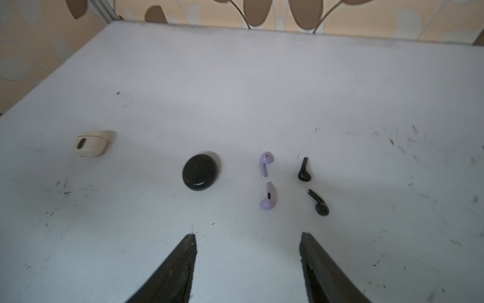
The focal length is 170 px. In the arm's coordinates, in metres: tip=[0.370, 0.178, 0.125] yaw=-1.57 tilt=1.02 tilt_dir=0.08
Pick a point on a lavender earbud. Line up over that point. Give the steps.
Lavender earbud: pixel (266, 158)
Where the gripper would land: (259, 250)
Error right in the image ≈ 0.015 m
Error up in the image ≈ 0.104 m
Image right, in the arm's axes = (cos(yaw), sin(yaw)) = (cos(-1.57), sin(-1.57)) = (0.001, -1.000)
Image up, in the arm's axes = (-sin(yaw), cos(yaw)) = (1.000, 0.001)
Move = error right × image right + error up × image up = 0.015 × (0.001, -1.000) + 0.104 × (1.000, 0.001) = (0.104, -0.015) m
Target = tip + move = (0.370, 0.178) + (0.104, -0.015) = (0.474, 0.163) m
Distance to move = √(0.104² + (-0.015)²) = 0.105 m
Already lined up (within 0.02 m)? 0.105 ≥ 0.02, so no
